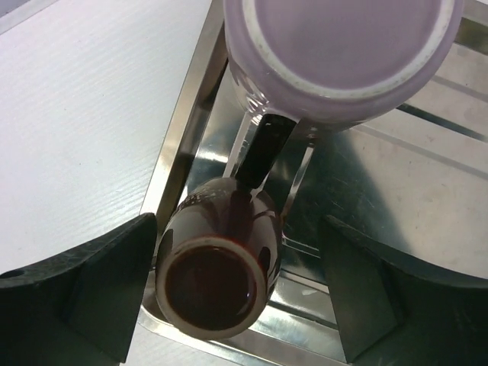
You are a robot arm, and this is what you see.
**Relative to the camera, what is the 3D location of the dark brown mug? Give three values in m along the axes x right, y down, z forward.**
(-0.009, 0.031, 0.112)

